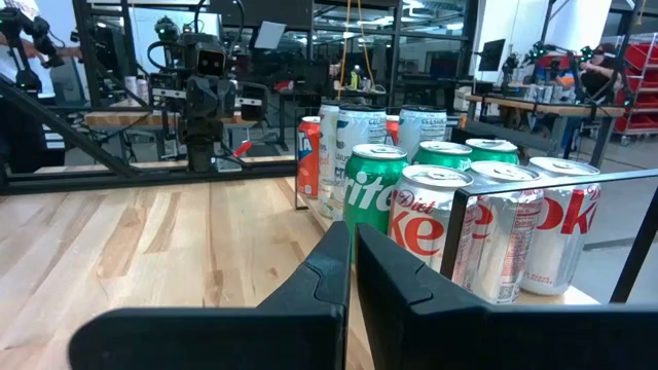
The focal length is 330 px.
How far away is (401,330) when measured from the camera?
0.06m

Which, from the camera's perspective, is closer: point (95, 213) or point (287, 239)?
point (287, 239)

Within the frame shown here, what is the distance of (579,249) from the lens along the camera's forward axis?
299 millimetres

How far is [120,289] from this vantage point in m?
0.36

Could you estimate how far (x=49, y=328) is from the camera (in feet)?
1.00

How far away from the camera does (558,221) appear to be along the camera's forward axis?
284 mm

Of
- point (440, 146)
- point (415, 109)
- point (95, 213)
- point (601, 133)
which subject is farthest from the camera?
point (601, 133)

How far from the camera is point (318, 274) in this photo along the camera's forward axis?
0.07 meters

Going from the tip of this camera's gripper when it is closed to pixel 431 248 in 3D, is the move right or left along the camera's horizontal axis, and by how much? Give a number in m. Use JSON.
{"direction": "right", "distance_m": 0.067}

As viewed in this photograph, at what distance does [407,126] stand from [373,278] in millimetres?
337

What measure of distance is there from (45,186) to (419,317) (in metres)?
0.77

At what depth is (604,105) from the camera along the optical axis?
281.2 centimetres

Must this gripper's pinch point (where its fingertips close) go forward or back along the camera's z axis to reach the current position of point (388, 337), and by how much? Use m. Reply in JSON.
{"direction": "back", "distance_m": 0.038}

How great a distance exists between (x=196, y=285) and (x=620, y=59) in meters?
3.91

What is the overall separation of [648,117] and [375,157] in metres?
5.91

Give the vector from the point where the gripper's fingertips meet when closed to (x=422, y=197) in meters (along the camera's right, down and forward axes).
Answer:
(0.059, -0.008, 0.136)

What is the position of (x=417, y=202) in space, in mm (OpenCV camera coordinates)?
(67, 15, 245)

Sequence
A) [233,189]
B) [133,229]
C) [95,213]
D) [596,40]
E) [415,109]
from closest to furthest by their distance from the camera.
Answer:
[415,109] → [133,229] → [95,213] → [233,189] → [596,40]

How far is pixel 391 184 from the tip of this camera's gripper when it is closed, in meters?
0.20

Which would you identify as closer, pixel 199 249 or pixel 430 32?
pixel 199 249

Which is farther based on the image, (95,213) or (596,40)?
(596,40)

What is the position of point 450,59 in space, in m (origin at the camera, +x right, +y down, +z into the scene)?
(1.742, -1.738, 4.665)

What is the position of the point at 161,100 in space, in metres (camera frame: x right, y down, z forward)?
(-0.265, -0.133, 0.536)

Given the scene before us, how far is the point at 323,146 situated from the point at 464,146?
0.18 metres

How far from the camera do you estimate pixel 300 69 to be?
4.21m

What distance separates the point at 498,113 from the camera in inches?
147.57

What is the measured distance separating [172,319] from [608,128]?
3.87 metres
